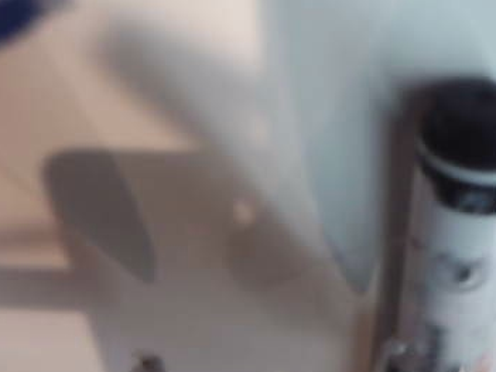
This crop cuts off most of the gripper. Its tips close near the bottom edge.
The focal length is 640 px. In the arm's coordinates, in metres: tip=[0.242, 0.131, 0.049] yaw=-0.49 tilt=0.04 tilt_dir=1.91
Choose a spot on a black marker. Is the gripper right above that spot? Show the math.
Black marker: at (471, 208)
Where the gripper would land: (284, 277)
Gap right in the picture ≈ 0.026 m
Gap up in the picture ≈ 0.028 m
Picture right, in the arm's axes = (cos(yaw), sin(yaw)) = (cos(-0.49), sin(-0.49)) = (0.882, -0.471)
Picture up, in the arm's axes = (-sin(yaw), cos(yaw)) = (0.471, 0.882)
Move = gap right × picture right + gap up × picture up = 0.026 × (0.882, -0.471) + 0.028 × (0.471, 0.882) = (0.036, 0.012) m
Goal = tip + move = (0.242, 0.131) + (0.036, 0.012) = (0.278, 0.143) m
Length of the move = √(0.036² + 0.012²) = 0.038 m
Lined up (within 0.02 m)? 0.038 ≥ 0.02, so no
